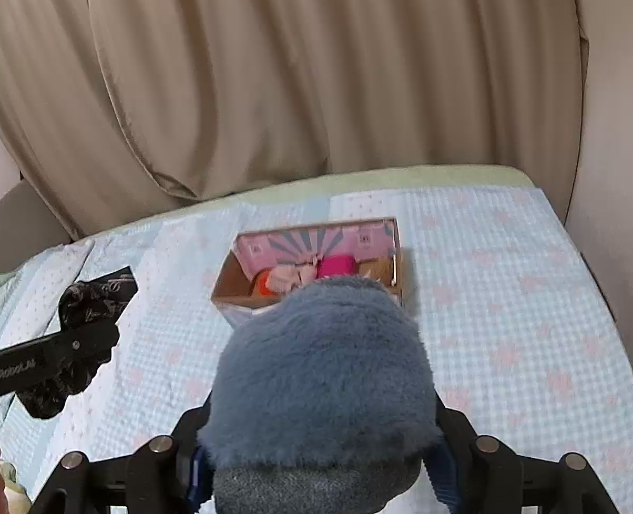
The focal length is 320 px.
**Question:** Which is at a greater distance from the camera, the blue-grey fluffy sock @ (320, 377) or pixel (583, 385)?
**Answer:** pixel (583, 385)

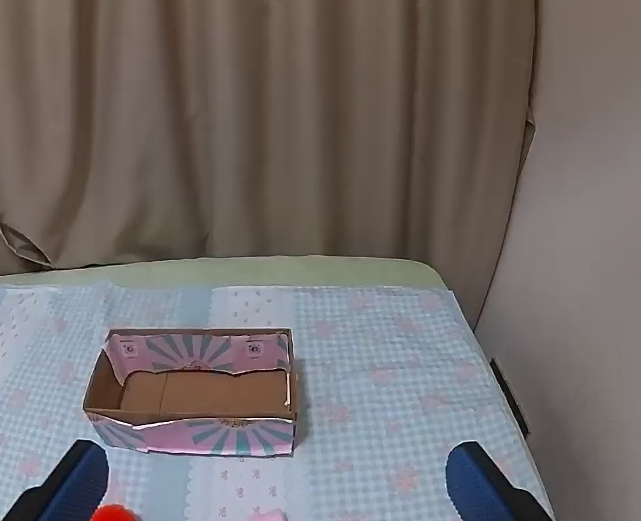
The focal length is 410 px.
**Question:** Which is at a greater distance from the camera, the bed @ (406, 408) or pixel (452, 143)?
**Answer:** pixel (452, 143)

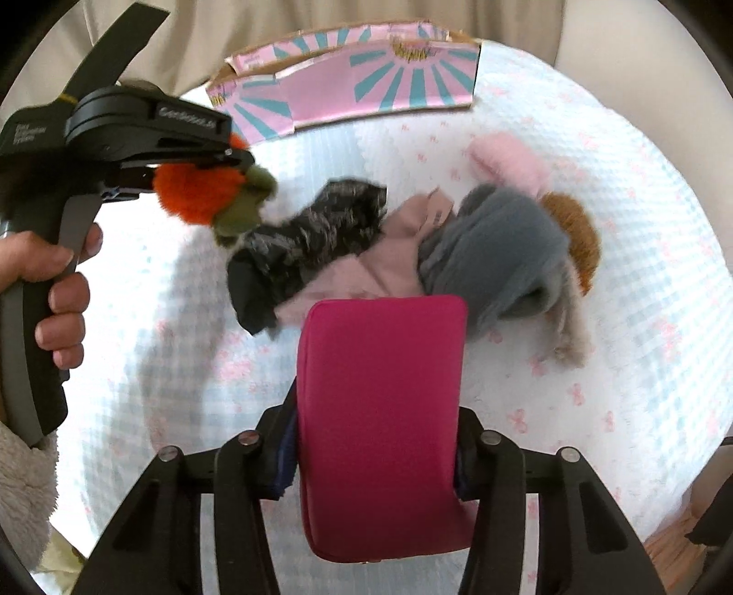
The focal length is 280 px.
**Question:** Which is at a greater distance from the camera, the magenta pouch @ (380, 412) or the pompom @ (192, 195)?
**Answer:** pompom

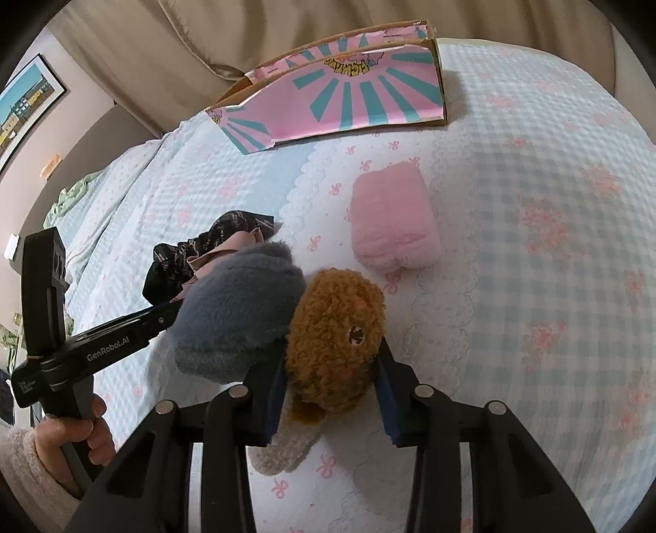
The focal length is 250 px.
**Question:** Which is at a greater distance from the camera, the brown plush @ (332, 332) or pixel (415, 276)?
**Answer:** pixel (415, 276)

